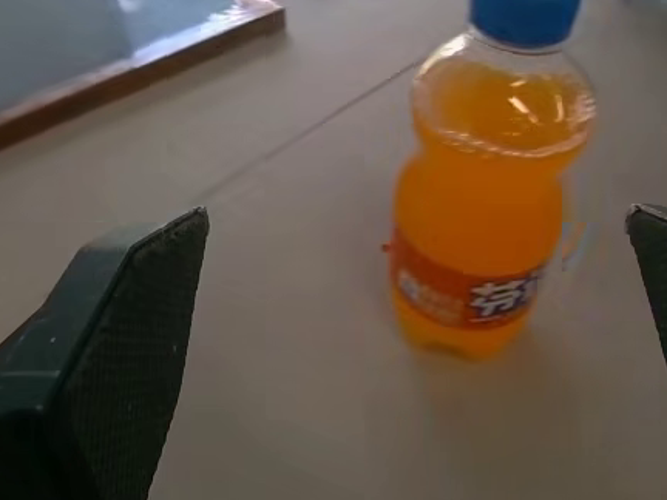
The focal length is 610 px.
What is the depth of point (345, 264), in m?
0.259
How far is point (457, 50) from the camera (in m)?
0.177
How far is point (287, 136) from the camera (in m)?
0.320
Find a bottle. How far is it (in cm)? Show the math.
Location: (504, 105)
Opposite edges: (416, 130), (563, 170)
Span in the image = sqrt((563 - 416)^2 + (170 - 130)^2) = 152 px
True span: about 4.5 cm
Depth = focal length * true span / span in the image = 610 * 4.5 / 152 = 18.1 cm
